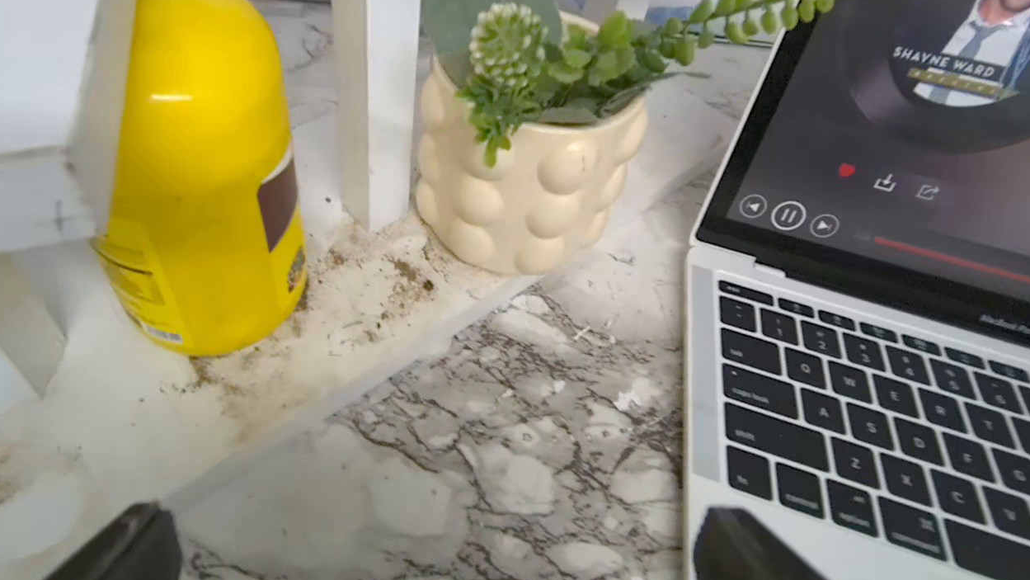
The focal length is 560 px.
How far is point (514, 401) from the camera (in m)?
0.24
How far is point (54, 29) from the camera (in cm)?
10.6
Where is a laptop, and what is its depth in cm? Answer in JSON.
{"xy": [951, 317], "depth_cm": 26.8}
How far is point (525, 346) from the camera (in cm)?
25.5
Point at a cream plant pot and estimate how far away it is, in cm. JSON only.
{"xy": [517, 214], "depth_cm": 22.9}
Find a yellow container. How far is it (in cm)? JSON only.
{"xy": [204, 244], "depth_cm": 17.9}
